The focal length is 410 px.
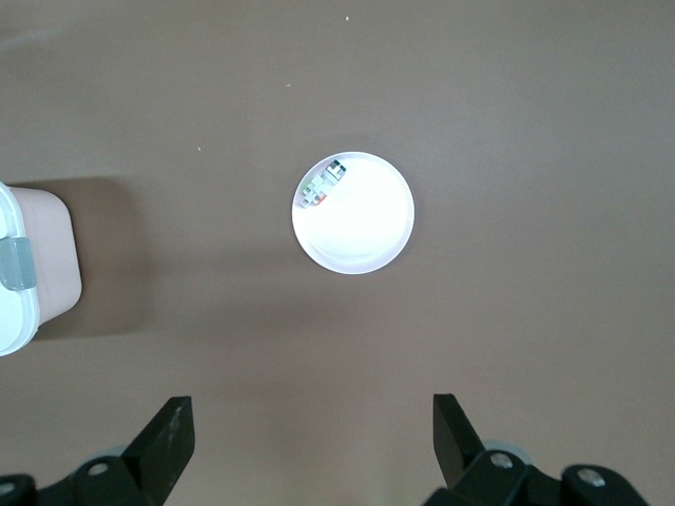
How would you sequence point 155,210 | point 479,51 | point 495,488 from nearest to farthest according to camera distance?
1. point 495,488
2. point 479,51
3. point 155,210

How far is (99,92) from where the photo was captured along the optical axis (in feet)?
2.038

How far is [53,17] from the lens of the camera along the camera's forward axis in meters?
0.608

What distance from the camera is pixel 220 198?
0.639m

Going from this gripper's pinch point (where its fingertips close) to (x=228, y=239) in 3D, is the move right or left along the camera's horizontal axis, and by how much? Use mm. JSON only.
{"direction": "left", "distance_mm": 166}

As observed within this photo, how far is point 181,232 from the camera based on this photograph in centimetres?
64.8

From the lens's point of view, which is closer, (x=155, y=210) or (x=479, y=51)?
(x=479, y=51)

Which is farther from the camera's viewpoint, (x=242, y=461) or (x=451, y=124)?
(x=242, y=461)

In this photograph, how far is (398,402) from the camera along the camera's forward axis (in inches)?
26.62

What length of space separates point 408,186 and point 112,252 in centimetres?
48.5

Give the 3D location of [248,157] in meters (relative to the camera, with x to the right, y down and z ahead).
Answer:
(-0.141, -0.150, 0.628)

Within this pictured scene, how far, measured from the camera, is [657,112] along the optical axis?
601mm

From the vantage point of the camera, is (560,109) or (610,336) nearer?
(560,109)

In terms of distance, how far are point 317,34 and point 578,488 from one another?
640 millimetres

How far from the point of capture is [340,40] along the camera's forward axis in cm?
60.1

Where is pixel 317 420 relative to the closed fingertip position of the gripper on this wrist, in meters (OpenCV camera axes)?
(-0.026, 0.219, 0.521)

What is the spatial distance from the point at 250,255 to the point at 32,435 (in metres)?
0.508

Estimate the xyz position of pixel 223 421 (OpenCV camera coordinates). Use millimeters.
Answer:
(-199, 283, 691)

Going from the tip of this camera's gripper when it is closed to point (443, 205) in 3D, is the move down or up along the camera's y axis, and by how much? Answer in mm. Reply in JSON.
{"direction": "up", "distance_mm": 136}

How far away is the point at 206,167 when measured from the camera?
2.075 ft

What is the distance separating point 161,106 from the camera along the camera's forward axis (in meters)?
0.622

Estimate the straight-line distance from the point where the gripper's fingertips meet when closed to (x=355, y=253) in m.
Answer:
0.479

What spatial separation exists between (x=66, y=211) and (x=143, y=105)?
0.206 metres

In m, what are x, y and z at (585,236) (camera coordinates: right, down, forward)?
(0.382, -0.028, 0.629)

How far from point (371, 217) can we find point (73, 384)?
57.9cm

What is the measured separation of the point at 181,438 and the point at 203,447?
647 millimetres

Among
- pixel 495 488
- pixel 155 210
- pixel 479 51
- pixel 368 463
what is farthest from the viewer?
pixel 368 463
